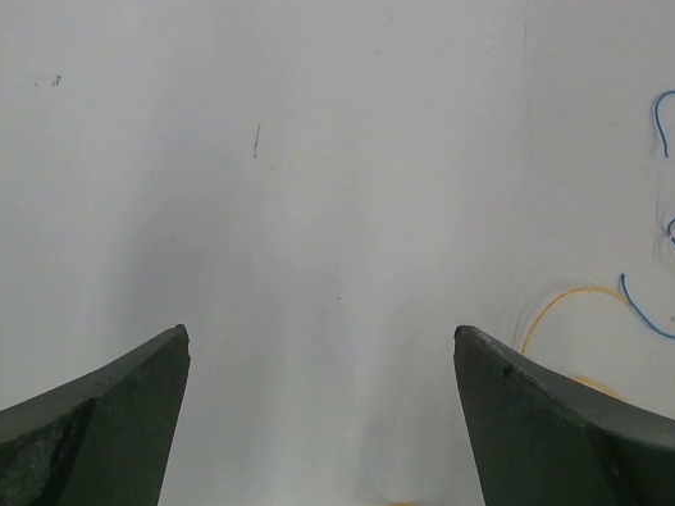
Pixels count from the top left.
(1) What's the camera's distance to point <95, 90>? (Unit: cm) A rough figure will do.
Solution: 34 cm
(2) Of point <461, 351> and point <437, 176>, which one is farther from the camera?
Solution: point <437, 176>
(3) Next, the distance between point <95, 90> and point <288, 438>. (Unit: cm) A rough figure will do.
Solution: 27 cm
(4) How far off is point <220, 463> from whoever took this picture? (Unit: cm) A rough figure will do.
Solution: 31 cm
